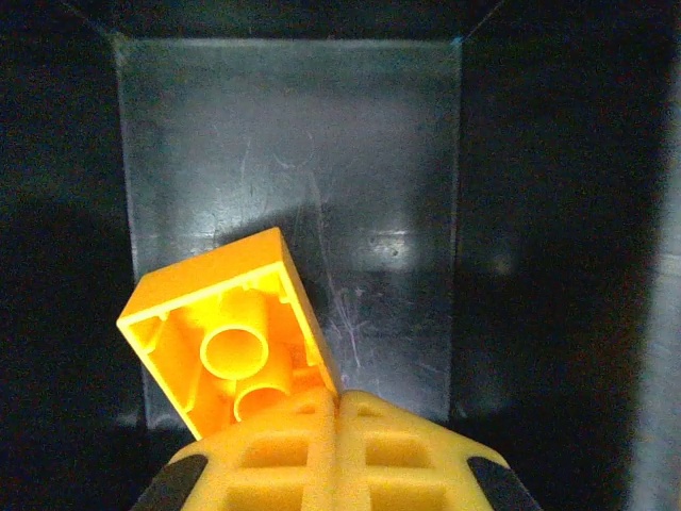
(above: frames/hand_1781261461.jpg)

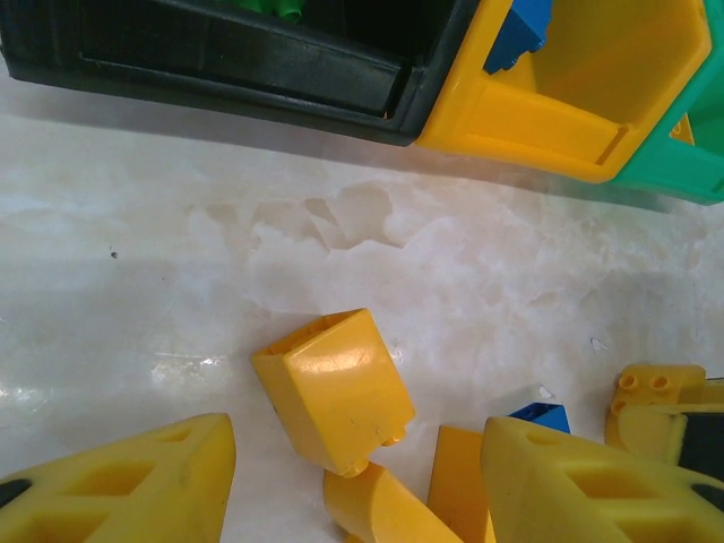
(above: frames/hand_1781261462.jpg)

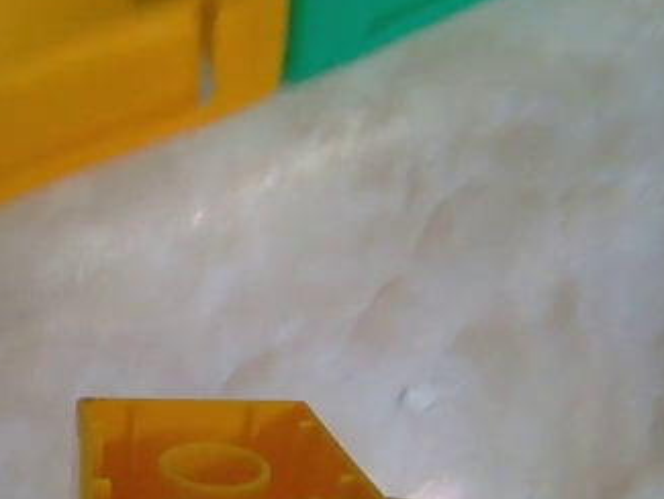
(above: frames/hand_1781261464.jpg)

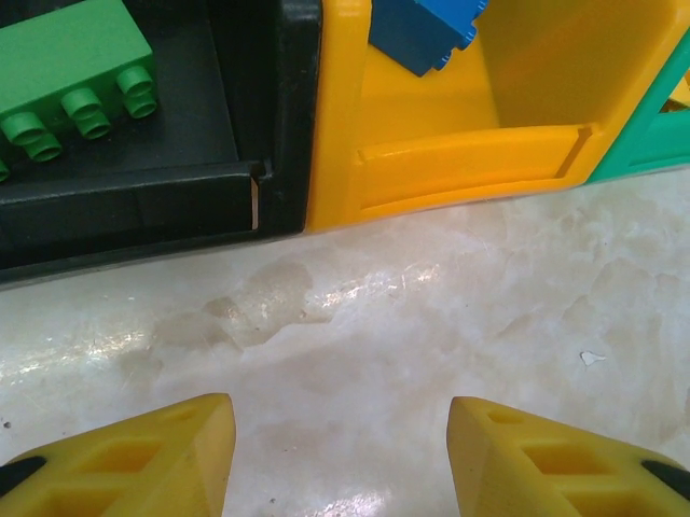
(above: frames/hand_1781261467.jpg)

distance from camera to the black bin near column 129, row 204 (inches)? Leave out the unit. 4.2
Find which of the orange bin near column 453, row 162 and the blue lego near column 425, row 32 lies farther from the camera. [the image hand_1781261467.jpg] blue lego
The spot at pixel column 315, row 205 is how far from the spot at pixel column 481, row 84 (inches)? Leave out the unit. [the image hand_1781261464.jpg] 2.2
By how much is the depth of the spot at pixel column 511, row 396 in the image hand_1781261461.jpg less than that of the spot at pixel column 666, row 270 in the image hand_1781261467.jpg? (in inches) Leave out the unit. 5.3
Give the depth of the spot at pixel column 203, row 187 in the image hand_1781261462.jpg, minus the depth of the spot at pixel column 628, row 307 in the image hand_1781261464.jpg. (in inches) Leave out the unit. -3.2
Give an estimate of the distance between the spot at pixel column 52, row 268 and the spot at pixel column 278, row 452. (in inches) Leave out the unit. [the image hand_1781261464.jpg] 3.3
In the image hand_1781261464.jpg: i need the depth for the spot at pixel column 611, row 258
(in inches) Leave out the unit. 9.1
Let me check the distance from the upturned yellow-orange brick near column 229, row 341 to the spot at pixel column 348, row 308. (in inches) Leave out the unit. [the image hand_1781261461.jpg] 1.6
